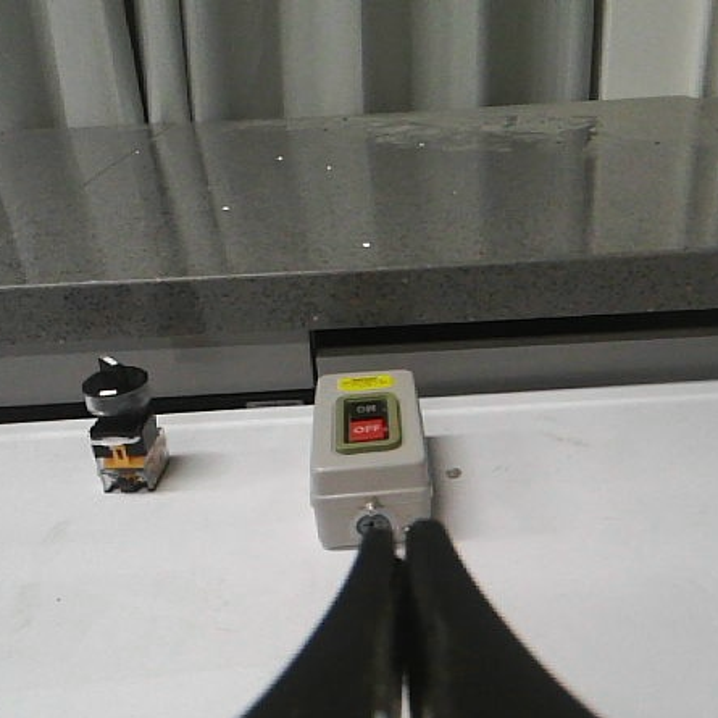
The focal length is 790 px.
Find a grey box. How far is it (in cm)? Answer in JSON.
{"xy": [370, 452], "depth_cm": 38.7}
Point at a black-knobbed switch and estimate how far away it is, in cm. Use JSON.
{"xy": [120, 425], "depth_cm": 43.2}
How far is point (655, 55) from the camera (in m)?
1.033
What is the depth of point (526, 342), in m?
0.534
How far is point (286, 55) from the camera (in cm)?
107.3
